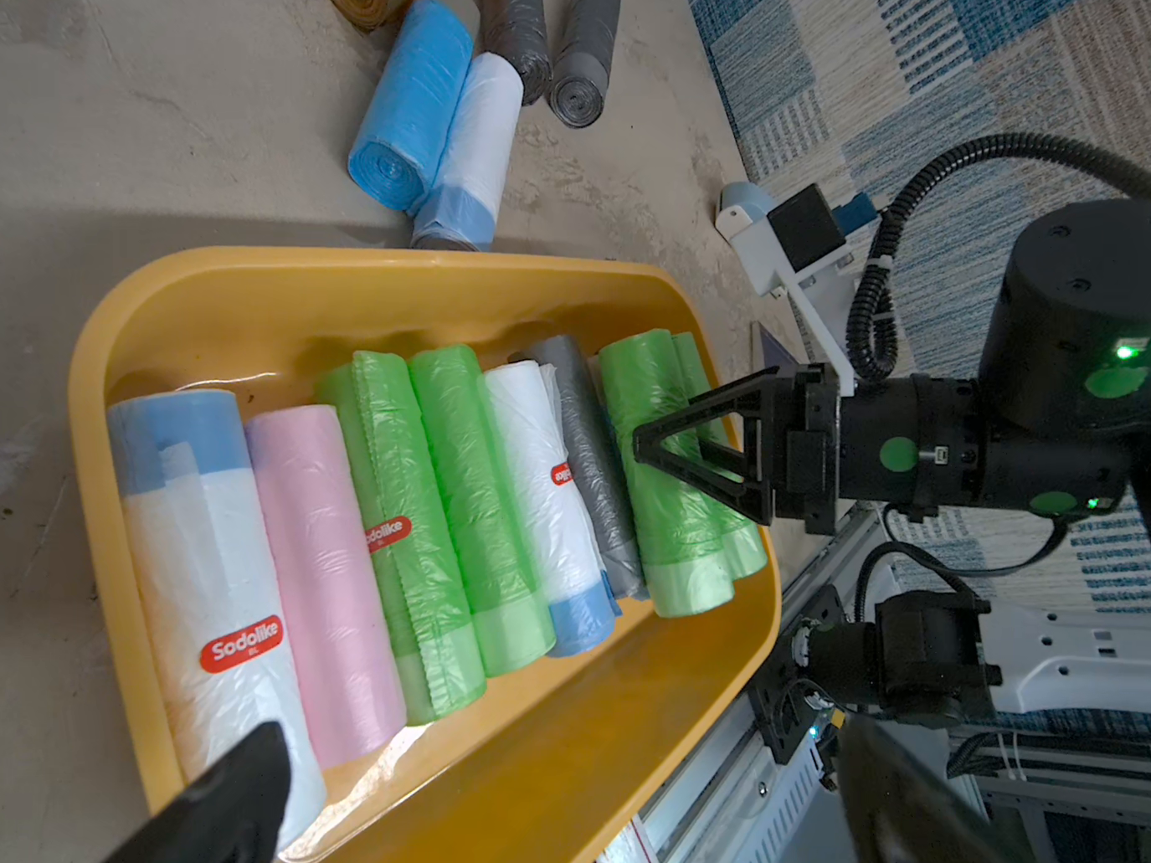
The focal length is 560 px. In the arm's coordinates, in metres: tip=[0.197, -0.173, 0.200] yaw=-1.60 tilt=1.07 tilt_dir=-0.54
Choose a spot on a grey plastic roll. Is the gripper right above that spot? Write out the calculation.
Grey plastic roll: pixel (591, 449)
Where the gripper would land: (286, 708)
Gap right in the picture ≈ 0.144 m
Gap up in the picture ≈ 0.123 m
Picture right, in the arm's axes = (cos(yaw), sin(yaw)) = (cos(-1.60), sin(-1.60)) = (-0.029, -1.000)
Picture up, in the arm's axes = (-sin(yaw), cos(yaw)) = (1.000, -0.029)
Move = gap right × picture right + gap up × picture up = 0.144 × (-0.029, -1.000) + 0.123 × (1.000, -0.029) = (0.119, -0.148) m
Goal = tip + move = (0.197, -0.173) + (0.119, -0.148) = (0.316, -0.321) m
Distance to move = √(0.119² + (-0.148)²) = 0.190 m
Lined up (within 0.02 m)? 0.190 ≥ 0.02, so no
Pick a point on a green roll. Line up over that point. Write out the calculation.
Green roll: pixel (513, 624)
Where the gripper would land: (286, 708)
Gap right in the picture ≈ 0.095 m
Gap up in the picture ≈ 0.031 m
Picture right, in the arm's axes = (cos(yaw), sin(yaw)) = (cos(-1.60), sin(-1.60)) = (-0.029, -1.000)
Picture up, in the arm's axes = (-sin(yaw), cos(yaw)) = (1.000, -0.029)
Move = gap right × picture right + gap up × picture up = 0.095 × (-0.029, -1.000) + 0.031 × (1.000, -0.029) = (0.028, -0.096) m
Goal = tip + move = (0.197, -0.173) + (0.028, -0.096) = (0.225, -0.269) m
Distance to move = √(0.028² + (-0.096)²) = 0.100 m
Lined up before moving (within 0.02 m)? 0.100 ≥ 0.02, so no
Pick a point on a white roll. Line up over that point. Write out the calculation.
White roll: pixel (557, 523)
Where the gripper would land: (286, 708)
Gap right in the picture ≈ 0.119 m
Gap up in the picture ≈ 0.079 m
Picture right, in the arm's axes = (cos(yaw), sin(yaw)) = (cos(-1.60), sin(-1.60)) = (-0.029, -1.000)
Picture up, in the arm's axes = (-sin(yaw), cos(yaw)) = (1.000, -0.029)
Move = gap right × picture right + gap up × picture up = 0.119 × (-0.029, -1.000) + 0.079 × (1.000, -0.029) = (0.076, -0.121) m
Goal = tip + move = (0.197, -0.173) + (0.076, -0.121) = (0.273, -0.294) m
Distance to move = √(0.076² + (-0.121)²) = 0.143 m
Lined up before moving (within 0.02 m)? 0.143 ≥ 0.02, so no
